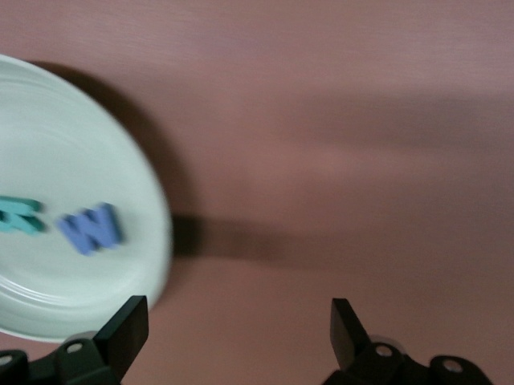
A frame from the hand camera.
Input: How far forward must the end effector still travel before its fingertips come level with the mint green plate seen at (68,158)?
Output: 4.8 cm.
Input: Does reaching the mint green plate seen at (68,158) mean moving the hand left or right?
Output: Left.
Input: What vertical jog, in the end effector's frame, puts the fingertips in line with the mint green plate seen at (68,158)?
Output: 8.3 cm up.
